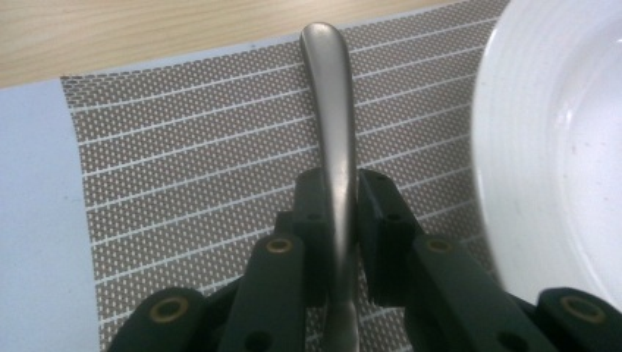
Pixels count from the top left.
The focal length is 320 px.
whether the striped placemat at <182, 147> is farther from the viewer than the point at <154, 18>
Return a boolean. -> false
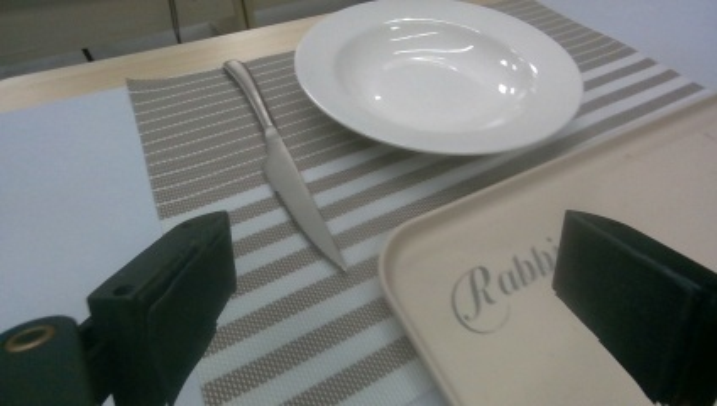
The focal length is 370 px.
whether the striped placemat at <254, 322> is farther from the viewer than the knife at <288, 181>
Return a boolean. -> false
